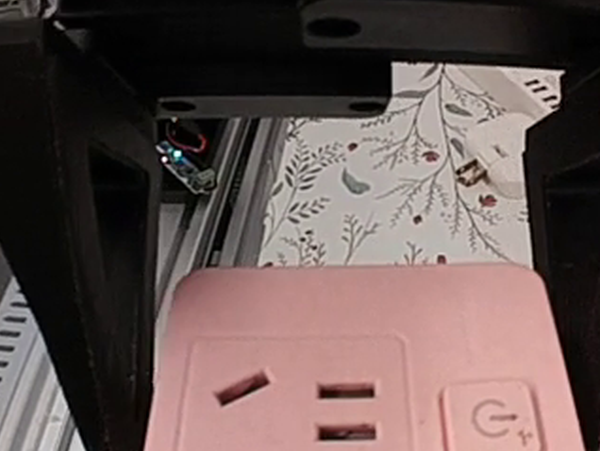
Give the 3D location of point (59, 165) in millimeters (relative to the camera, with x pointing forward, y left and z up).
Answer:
(82, 32, 8)

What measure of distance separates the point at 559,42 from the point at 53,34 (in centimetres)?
7.5

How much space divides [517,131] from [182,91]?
0.379 m

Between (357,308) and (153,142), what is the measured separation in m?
0.061

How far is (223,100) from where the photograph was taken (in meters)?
0.128

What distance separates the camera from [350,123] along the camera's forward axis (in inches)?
18.83

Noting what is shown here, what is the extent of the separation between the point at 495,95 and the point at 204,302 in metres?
0.433

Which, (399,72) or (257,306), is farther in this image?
(399,72)

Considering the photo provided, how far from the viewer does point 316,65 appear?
122mm

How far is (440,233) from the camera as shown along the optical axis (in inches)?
15.53

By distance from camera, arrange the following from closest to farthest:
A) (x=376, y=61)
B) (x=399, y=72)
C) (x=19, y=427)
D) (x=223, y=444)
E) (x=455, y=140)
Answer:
1. (x=223, y=444)
2. (x=376, y=61)
3. (x=19, y=427)
4. (x=455, y=140)
5. (x=399, y=72)

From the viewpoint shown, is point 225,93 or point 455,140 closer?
point 225,93

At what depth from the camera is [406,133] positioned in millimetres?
464

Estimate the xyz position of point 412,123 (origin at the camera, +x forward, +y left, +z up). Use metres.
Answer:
(0.470, -0.083, 0.076)

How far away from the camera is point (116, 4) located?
3.74 inches

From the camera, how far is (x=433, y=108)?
480 millimetres

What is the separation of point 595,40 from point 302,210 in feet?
1.108

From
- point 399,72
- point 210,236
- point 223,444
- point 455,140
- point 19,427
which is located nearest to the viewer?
point 223,444

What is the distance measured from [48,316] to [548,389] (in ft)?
0.235

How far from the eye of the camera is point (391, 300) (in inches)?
3.73

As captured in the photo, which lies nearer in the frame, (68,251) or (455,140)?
(68,251)

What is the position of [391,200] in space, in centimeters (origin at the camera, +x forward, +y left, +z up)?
(41.9, -6.0, 1.6)

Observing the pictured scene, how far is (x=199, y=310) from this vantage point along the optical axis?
0.096 m
